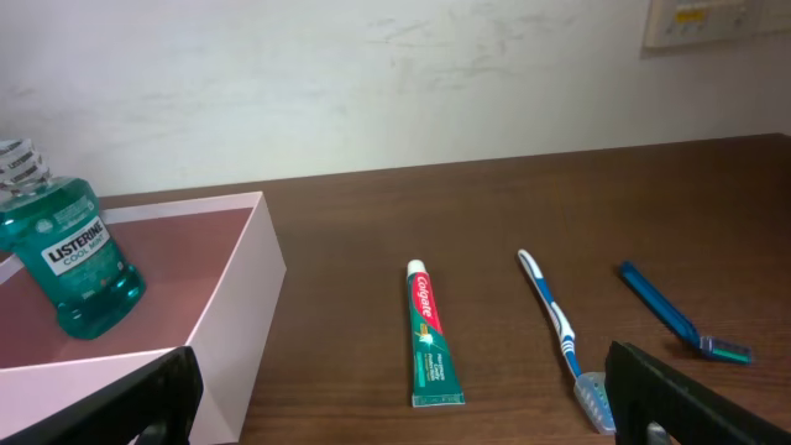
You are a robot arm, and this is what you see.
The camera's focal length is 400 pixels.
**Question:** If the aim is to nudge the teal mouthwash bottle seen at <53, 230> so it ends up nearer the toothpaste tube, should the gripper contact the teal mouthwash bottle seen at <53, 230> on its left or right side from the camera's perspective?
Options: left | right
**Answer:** left

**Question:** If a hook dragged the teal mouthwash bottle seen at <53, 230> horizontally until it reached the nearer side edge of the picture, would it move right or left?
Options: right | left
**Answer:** left

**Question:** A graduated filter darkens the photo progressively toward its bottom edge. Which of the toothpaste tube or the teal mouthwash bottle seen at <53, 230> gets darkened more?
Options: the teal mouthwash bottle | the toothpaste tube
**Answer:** the toothpaste tube

